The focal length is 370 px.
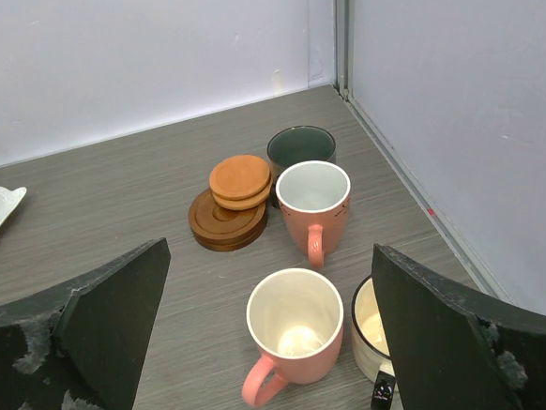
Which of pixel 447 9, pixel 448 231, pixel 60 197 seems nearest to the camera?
pixel 447 9

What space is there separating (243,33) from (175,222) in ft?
1.237

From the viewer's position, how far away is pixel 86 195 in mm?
608

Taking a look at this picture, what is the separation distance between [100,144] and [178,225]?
11.83 inches

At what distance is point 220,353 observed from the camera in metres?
0.394

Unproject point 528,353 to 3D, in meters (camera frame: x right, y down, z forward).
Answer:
(0.041, 0.024, 0.058)

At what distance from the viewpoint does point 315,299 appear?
34.6 centimetres

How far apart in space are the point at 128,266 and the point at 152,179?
0.527m

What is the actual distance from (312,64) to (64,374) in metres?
0.750

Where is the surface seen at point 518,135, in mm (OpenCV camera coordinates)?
(242, -69, 358)

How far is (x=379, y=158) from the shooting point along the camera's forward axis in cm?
57.7

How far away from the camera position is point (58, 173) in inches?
26.09

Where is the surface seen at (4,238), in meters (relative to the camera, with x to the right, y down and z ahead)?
(-0.416, 0.052, 0.563)

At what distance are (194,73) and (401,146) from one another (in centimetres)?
40.4

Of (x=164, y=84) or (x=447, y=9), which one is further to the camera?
(x=164, y=84)

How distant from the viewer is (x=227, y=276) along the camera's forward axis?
18.19 inches

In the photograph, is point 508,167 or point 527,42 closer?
point 527,42

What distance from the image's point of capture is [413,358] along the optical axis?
0.104m

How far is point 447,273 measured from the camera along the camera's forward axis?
16.76 inches

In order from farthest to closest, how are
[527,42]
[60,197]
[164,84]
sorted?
[164,84] > [60,197] > [527,42]

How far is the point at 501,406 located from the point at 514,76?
373 millimetres

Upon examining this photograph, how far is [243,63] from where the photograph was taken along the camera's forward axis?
2.326 feet

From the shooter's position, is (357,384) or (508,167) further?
(508,167)
